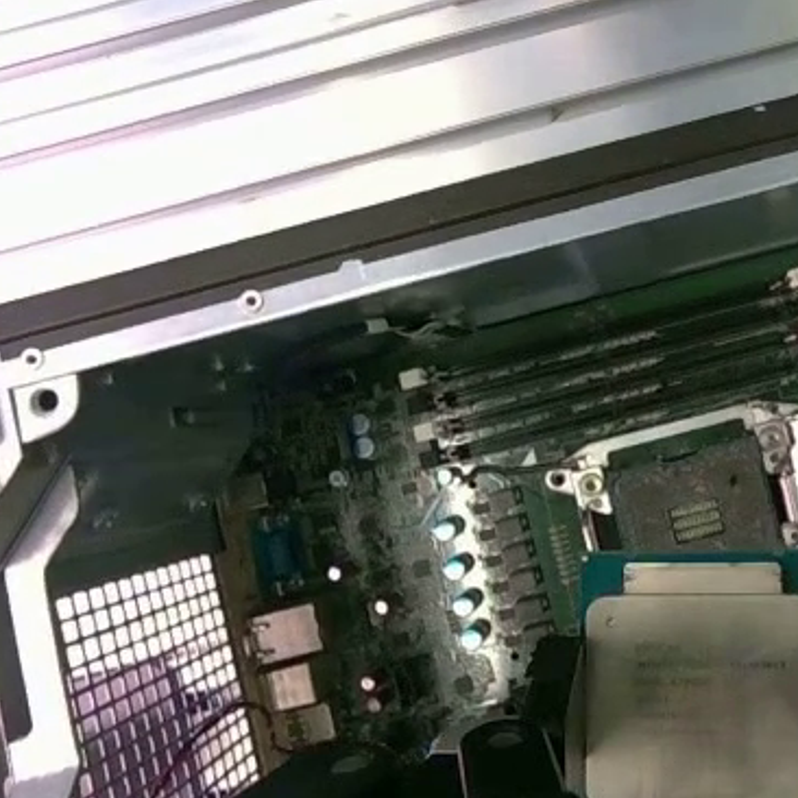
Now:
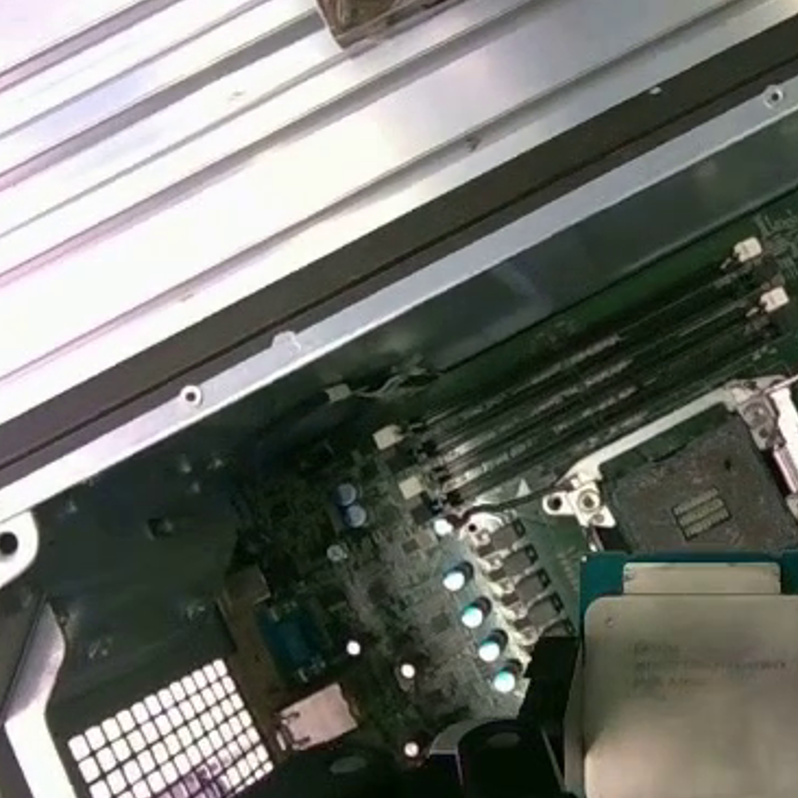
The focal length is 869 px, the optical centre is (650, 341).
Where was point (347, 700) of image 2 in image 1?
[318, 623]
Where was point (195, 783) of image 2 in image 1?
[161, 668]
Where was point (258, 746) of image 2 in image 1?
[225, 646]
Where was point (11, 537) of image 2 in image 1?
[53, 395]
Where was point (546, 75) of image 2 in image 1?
[637, 64]
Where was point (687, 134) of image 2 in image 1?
[781, 157]
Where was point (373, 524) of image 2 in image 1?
[379, 459]
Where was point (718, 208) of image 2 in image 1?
[781, 231]
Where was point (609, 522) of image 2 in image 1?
[606, 509]
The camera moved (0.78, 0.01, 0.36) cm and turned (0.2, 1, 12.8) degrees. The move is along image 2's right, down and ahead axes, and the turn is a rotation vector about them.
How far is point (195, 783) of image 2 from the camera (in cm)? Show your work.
Same point in image 1: (161, 668)
Lens distortion: too large to triangulate
Estimated depth ≈ 24.7 cm
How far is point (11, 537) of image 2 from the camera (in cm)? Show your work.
Same point in image 1: (53, 395)
Lens distortion: too large to triangulate
Estimated depth ≈ 18.3 cm
